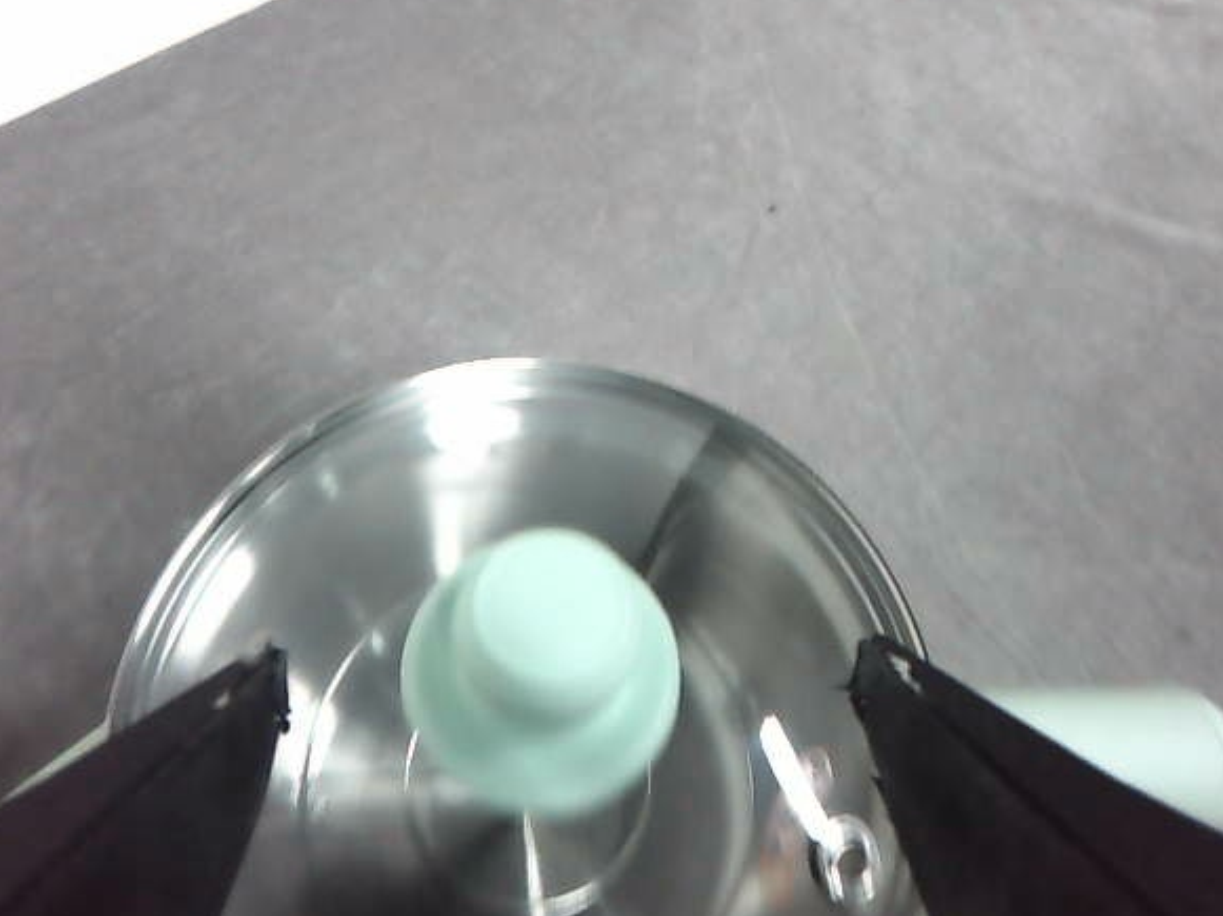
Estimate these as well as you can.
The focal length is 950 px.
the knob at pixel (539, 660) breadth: 4.8 centimetres.
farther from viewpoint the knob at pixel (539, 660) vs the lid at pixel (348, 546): The lid.
